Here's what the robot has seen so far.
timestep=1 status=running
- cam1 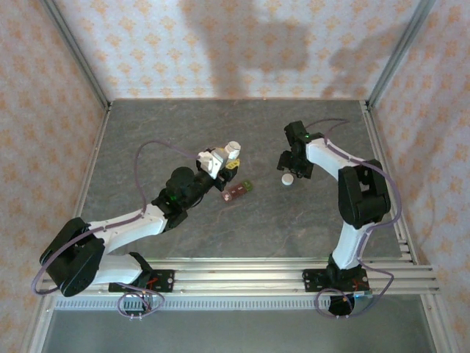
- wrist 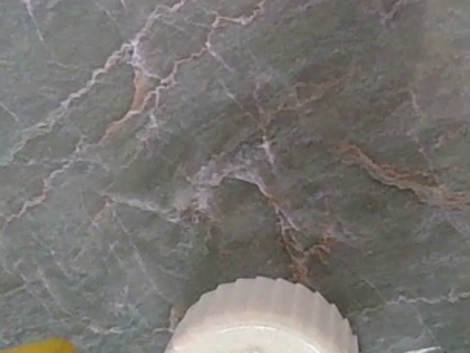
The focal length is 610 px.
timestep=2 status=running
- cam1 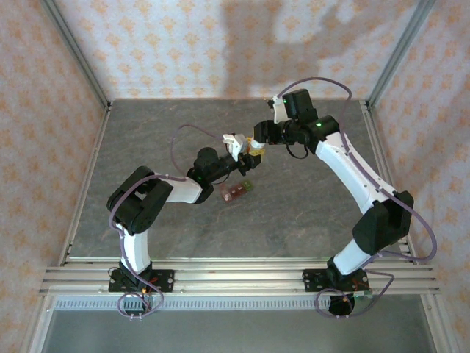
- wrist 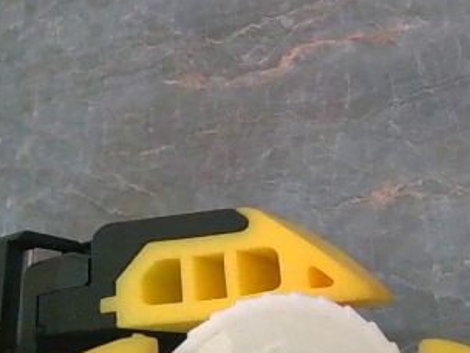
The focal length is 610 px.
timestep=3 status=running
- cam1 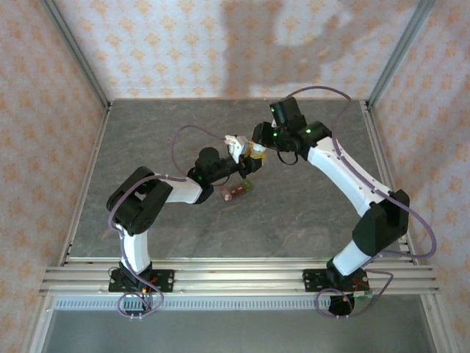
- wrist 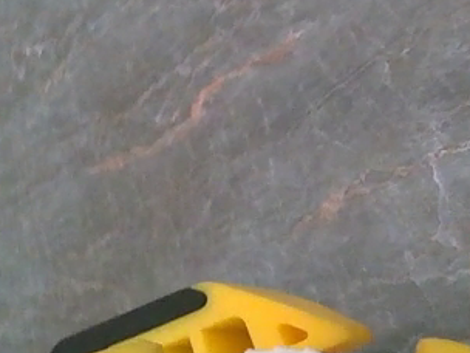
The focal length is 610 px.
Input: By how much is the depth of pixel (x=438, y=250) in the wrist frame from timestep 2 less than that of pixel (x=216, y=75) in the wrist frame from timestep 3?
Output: 6.4 cm
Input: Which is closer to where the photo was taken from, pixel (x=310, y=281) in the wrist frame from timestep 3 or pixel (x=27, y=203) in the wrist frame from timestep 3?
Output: pixel (x=310, y=281) in the wrist frame from timestep 3
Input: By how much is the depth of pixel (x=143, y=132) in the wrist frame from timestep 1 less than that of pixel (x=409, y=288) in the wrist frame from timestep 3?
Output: 18.4 cm
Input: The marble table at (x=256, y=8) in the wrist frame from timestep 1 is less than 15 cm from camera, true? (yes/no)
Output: yes
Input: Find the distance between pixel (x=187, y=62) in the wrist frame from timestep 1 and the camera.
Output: 11.9 cm
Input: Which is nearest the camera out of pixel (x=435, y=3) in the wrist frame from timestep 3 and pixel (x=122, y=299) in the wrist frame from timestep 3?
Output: pixel (x=435, y=3) in the wrist frame from timestep 3
